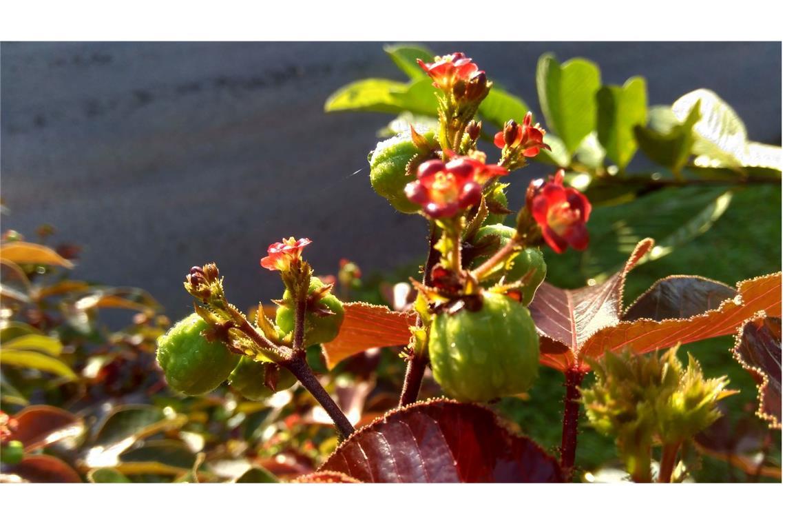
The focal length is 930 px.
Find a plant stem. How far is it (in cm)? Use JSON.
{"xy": [420, 359], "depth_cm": 11.7}
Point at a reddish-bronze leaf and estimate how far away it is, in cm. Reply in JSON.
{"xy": [441, 449], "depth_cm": 11.2}
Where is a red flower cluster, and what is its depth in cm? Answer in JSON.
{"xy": [449, 185], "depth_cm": 10.2}
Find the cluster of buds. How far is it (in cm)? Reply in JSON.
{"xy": [651, 403], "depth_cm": 10.1}
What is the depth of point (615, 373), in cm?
10.3
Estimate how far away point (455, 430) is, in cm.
11.1
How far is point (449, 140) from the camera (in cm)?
11.8
